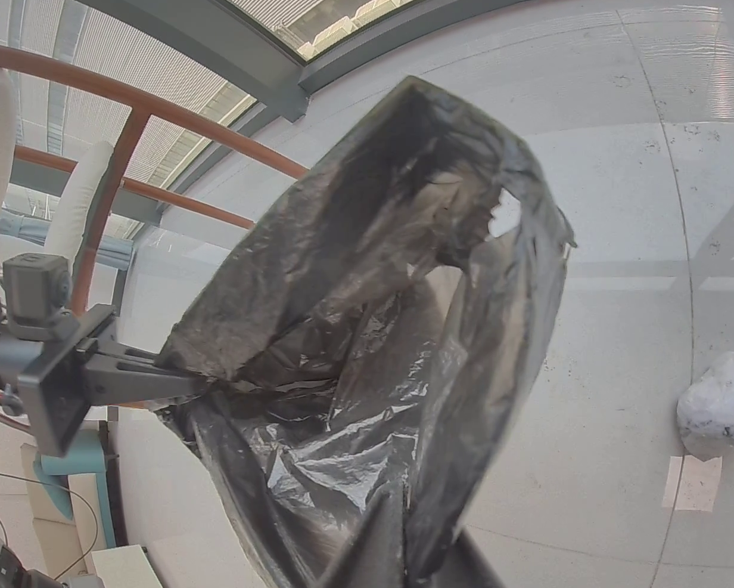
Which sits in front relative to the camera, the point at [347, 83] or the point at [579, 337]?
Should be the point at [579, 337].
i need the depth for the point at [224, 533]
27.5 in or so.
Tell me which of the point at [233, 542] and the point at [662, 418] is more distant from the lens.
My answer is the point at [233, 542].
